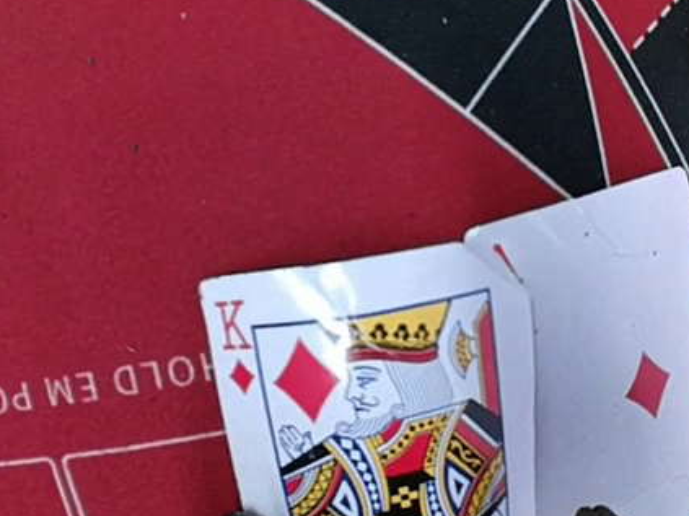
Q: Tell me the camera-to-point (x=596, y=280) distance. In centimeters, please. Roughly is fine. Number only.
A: 10
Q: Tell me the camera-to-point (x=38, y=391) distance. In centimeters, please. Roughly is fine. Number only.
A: 9
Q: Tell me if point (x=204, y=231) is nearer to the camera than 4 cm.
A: no
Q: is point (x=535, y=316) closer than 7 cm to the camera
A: no
